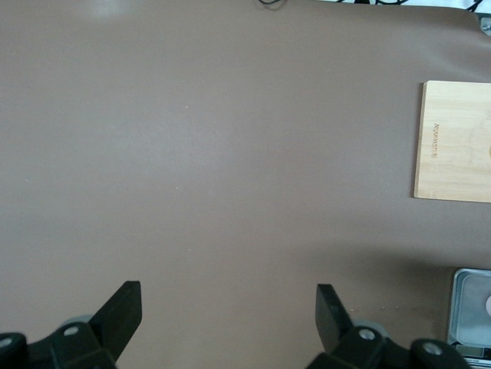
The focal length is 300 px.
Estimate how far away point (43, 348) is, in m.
0.102
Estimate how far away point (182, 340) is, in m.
0.662
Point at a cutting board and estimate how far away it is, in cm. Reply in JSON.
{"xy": [454, 147], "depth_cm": 60.6}
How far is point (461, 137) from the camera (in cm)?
60.4
